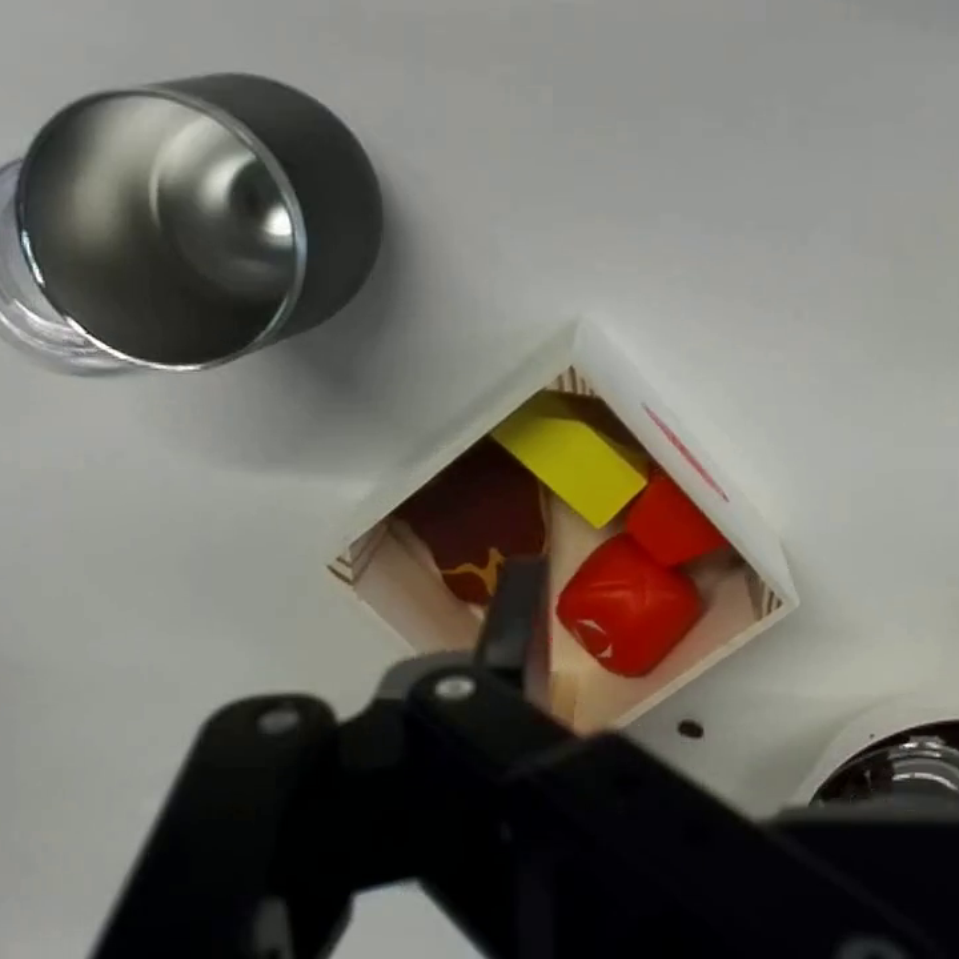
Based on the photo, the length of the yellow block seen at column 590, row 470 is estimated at 5.6 cm.
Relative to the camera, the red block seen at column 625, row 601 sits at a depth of 38.0 cm.
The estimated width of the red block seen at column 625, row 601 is 4.8 cm.
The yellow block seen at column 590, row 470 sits 38.2 cm from the camera.
